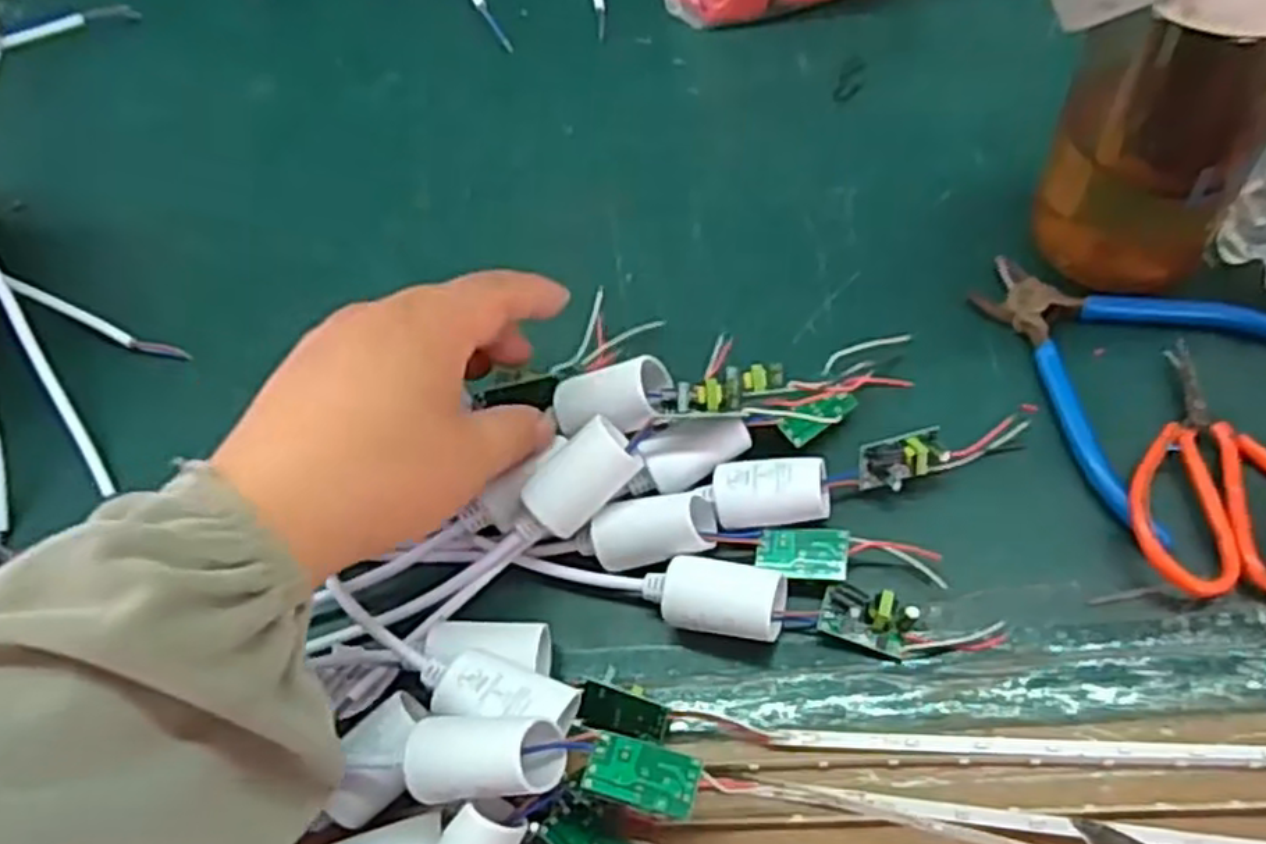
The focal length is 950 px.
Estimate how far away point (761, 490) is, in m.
0.367
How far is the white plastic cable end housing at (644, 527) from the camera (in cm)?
37.5
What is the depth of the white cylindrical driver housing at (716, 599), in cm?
36.4
